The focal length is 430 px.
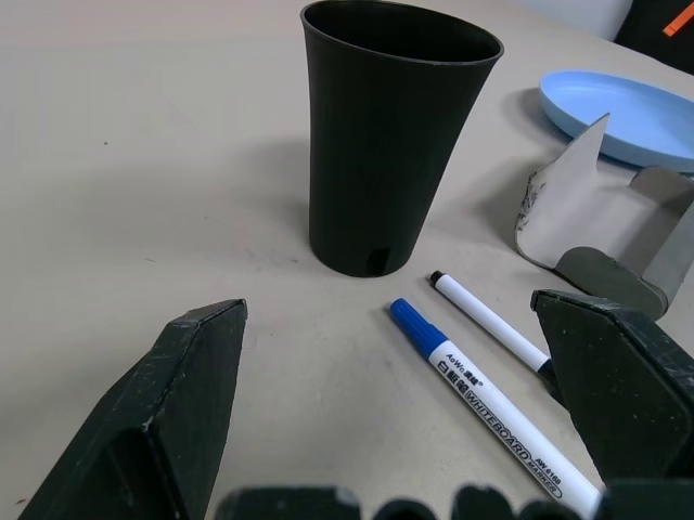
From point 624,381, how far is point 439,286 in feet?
0.458

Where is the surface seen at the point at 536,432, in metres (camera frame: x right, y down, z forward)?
(0.068, 0.061, 0.153)

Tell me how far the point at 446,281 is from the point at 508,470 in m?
0.087

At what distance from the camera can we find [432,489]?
0.478ft

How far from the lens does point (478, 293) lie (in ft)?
0.717

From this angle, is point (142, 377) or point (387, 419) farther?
point (387, 419)

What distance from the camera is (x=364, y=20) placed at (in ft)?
0.617

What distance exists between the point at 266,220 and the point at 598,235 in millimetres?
206

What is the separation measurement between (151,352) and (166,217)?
0.170 metres

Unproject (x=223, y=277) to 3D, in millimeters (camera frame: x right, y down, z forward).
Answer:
(-58, 7, 201)

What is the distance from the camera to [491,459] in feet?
0.512

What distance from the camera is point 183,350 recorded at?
70mm

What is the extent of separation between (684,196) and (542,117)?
0.481ft

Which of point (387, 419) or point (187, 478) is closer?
point (187, 478)

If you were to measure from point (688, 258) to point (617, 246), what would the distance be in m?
0.038

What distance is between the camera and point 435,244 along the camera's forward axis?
0.792 feet

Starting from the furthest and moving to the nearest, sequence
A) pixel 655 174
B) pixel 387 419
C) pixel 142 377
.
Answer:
1. pixel 655 174
2. pixel 387 419
3. pixel 142 377

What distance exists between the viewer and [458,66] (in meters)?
0.140

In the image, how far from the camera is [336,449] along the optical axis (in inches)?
5.92

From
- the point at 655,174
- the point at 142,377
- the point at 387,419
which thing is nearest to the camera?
the point at 142,377

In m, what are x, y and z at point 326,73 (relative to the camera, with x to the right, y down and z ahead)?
(-0.007, -0.067, 0.150)

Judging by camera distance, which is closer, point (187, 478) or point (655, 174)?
point (187, 478)

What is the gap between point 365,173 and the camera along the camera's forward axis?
0.560ft
